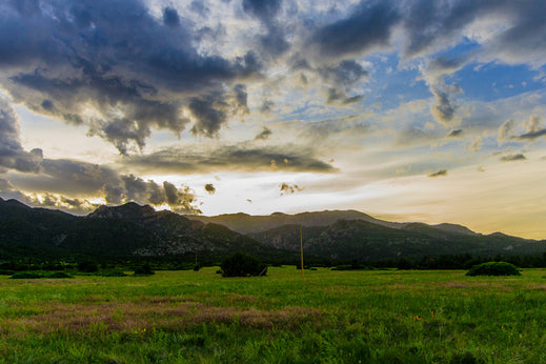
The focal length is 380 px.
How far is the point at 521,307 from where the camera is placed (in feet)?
45.2

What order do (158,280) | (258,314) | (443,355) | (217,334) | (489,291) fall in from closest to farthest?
1. (443,355)
2. (217,334)
3. (258,314)
4. (489,291)
5. (158,280)

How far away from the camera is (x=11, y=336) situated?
1069 centimetres

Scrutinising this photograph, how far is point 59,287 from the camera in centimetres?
3341

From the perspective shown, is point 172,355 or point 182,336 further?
point 182,336

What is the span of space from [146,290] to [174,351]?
20.2m

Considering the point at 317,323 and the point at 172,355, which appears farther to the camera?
the point at 317,323

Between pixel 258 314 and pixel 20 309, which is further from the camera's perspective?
pixel 20 309

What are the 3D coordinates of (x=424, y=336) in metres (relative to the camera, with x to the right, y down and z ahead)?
(3.76, 3.80, 9.29)

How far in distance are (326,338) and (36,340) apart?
7028 millimetres

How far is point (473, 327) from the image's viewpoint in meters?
10.2

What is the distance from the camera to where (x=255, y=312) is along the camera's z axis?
13419mm

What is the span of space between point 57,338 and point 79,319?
2.88 m

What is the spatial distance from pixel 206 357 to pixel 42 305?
13816 millimetres

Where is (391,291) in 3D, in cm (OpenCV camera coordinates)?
(687, 629, 2150)

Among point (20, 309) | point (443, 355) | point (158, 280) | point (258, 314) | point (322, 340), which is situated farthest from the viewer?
point (158, 280)

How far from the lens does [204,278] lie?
54.4m

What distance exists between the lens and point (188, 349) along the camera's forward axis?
8.61 metres

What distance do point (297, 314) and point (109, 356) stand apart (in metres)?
6.62

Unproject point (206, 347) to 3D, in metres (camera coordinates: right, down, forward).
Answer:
(-1.37, 3.68, 8.81)

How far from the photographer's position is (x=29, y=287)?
33.4 m

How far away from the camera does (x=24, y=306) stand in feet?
57.8

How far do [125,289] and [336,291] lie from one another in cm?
1546
